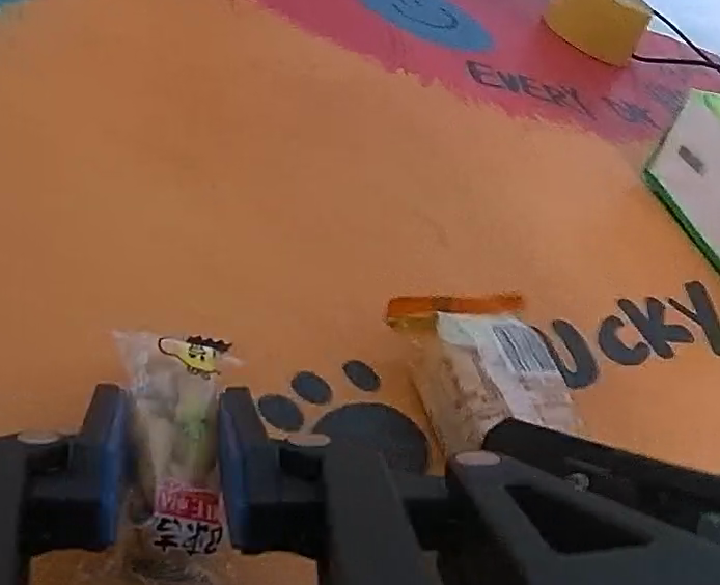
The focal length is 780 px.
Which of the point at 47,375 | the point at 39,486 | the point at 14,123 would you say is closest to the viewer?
the point at 39,486

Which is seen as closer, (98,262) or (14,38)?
(98,262)

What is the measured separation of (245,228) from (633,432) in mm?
149

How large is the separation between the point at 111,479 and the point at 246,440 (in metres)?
0.023

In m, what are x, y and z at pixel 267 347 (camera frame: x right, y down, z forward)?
(-0.025, 0.015, 0.213)

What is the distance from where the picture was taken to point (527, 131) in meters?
0.391

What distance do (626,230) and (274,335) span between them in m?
0.210

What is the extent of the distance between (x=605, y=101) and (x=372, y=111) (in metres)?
0.219

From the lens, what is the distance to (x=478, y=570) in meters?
0.089

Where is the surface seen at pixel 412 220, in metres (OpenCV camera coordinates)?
(0.020, -0.026, 0.286)

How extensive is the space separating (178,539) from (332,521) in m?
0.062

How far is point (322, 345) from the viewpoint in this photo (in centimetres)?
22.2

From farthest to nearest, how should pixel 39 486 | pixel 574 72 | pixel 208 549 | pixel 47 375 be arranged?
1. pixel 574 72
2. pixel 47 375
3. pixel 208 549
4. pixel 39 486

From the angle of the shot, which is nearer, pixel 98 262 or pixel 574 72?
pixel 98 262

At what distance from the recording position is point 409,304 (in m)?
0.227

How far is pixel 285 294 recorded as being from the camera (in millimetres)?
232

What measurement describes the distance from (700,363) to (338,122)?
184 mm

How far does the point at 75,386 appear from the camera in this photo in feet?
0.581

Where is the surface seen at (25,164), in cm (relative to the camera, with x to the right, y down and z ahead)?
(-10.5, -4.0, 22.6)

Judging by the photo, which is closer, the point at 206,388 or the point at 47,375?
the point at 206,388

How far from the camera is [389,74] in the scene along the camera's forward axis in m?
0.376

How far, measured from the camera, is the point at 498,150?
360 millimetres

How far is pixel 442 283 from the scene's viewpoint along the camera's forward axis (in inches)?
10.46
